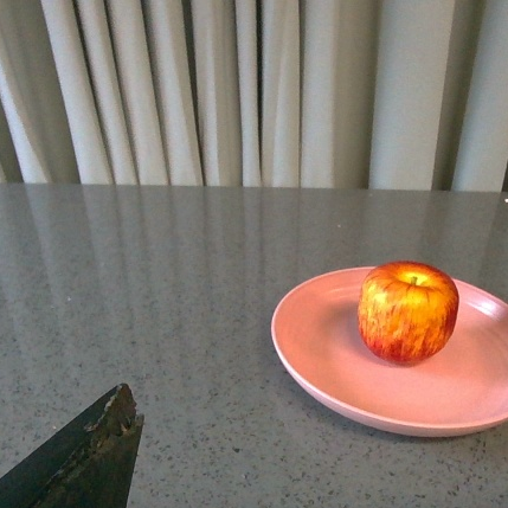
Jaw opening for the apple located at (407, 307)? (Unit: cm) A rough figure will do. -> Roughly 7 centimetres.
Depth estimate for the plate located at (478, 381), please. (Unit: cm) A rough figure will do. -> Roughly 33 centimetres.
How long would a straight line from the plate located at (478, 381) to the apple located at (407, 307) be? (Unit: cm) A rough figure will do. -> Roughly 8 centimetres.
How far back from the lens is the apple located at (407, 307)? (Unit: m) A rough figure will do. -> Roughly 0.31 metres.
